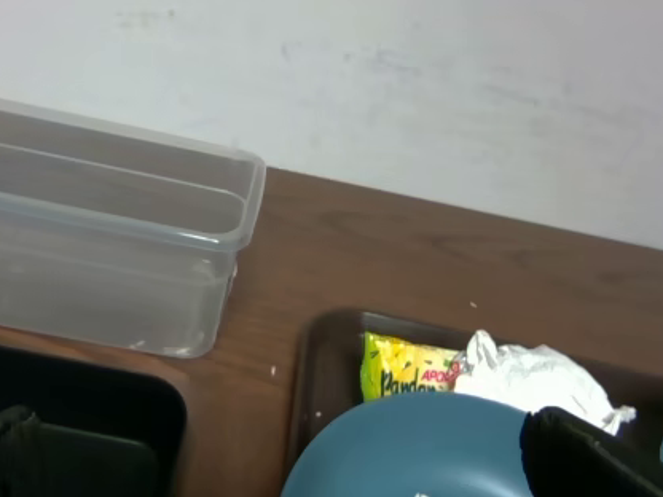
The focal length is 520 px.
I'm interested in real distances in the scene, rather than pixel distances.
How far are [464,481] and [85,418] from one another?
0.206 m

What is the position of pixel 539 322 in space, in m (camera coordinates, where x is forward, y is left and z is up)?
(0.476, -0.182, -0.066)

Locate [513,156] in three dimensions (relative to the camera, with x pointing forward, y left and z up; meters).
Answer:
(0.622, -0.209, 0.106)

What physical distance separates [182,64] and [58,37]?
13.5cm

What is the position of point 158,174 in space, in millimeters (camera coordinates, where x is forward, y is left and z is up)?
(378, 130, 56)

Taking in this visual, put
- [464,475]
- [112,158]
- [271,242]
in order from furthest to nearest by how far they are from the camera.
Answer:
[271,242] → [112,158] → [464,475]

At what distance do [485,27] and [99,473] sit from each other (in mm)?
528

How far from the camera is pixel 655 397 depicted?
41.7cm

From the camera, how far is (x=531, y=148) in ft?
2.024

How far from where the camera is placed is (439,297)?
46.9cm

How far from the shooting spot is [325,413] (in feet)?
1.033

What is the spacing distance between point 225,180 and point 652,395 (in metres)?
0.365

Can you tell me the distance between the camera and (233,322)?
0.368m

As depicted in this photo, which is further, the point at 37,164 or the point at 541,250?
the point at 541,250

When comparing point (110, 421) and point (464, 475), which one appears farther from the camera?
point (464, 475)

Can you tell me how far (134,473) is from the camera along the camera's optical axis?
24.8 centimetres

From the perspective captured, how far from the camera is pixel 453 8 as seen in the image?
536 millimetres

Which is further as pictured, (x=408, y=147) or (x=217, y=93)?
(x=408, y=147)

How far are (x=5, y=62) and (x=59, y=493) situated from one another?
502 mm

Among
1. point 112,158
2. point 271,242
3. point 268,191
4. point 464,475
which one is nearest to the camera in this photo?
point 464,475

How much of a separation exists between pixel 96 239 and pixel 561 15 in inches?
19.97

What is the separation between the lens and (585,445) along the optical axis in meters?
0.081

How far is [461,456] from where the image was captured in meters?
0.290
